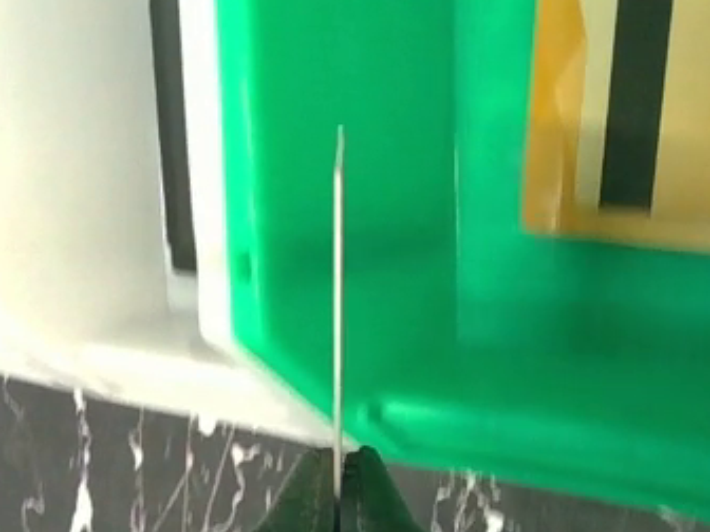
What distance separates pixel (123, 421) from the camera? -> 0.361 metres
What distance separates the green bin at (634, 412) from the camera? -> 0.193 metres
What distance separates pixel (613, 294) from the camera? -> 0.225 metres
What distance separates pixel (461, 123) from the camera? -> 0.246 metres
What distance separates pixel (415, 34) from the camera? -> 0.231 metres
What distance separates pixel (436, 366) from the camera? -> 0.234 metres
